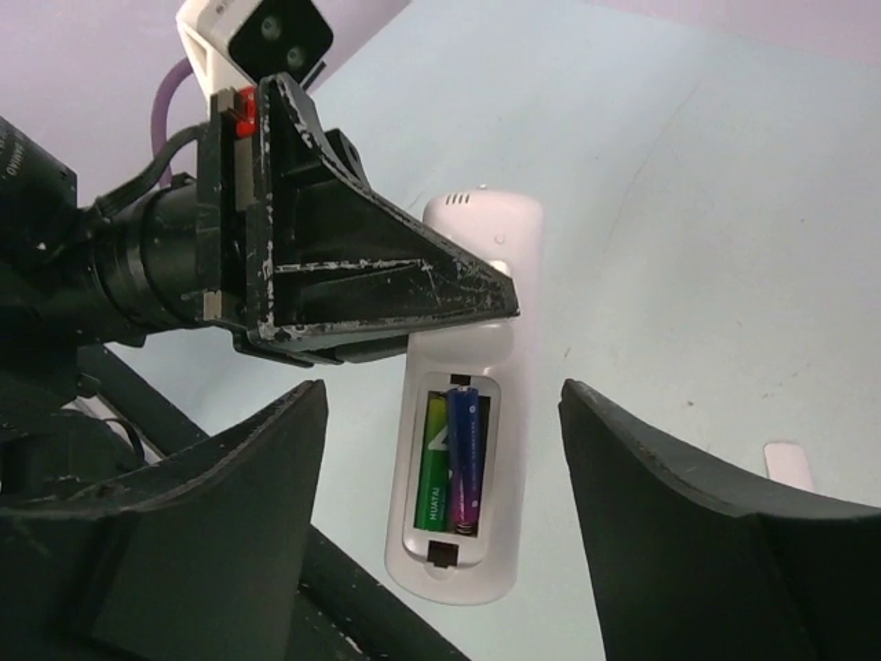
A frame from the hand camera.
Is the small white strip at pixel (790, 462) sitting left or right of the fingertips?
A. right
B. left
A
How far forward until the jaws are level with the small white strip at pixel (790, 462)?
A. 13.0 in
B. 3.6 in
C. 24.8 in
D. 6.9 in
B
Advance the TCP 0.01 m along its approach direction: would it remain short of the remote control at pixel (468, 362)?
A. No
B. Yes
B
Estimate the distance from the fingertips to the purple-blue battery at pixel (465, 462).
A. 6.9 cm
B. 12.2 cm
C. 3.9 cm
C
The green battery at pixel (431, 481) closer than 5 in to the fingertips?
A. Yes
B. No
A
